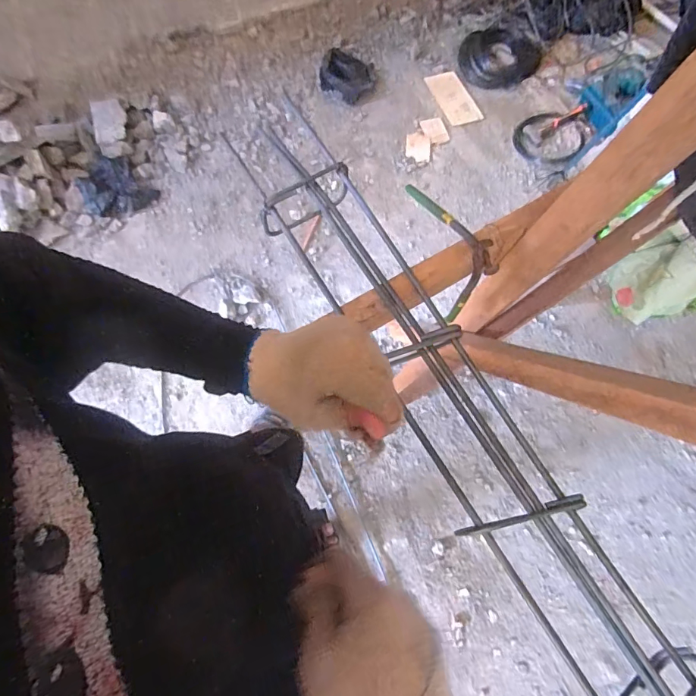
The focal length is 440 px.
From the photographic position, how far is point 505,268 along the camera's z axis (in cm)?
67.1

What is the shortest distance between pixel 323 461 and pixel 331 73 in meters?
1.76

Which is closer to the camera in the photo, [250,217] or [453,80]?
[250,217]

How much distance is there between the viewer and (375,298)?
560 millimetres

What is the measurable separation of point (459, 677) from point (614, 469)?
79.3 cm

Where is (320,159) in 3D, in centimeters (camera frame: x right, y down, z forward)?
(-12.4, -84.3, 197.0)

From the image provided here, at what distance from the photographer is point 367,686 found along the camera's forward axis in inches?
9.86

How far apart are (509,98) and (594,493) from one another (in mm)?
1800

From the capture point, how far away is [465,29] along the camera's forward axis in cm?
222.8

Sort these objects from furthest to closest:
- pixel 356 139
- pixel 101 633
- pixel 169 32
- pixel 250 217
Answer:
1. pixel 169 32
2. pixel 356 139
3. pixel 250 217
4. pixel 101 633

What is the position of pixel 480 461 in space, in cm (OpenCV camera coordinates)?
(42.7, 36.6, 142.0)

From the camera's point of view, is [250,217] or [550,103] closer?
[250,217]

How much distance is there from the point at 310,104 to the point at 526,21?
3.872 feet

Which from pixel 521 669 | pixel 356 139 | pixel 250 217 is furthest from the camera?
pixel 356 139

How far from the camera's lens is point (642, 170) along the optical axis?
0.43m

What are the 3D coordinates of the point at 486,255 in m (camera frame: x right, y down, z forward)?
(0.177, -0.118, 0.563)

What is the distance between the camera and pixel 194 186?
1.84 meters

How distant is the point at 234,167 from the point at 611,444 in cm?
178.6

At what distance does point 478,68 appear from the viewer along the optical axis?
218.1cm

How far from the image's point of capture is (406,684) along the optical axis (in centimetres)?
25.1

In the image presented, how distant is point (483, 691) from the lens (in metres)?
1.18

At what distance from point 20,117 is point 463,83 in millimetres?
2079
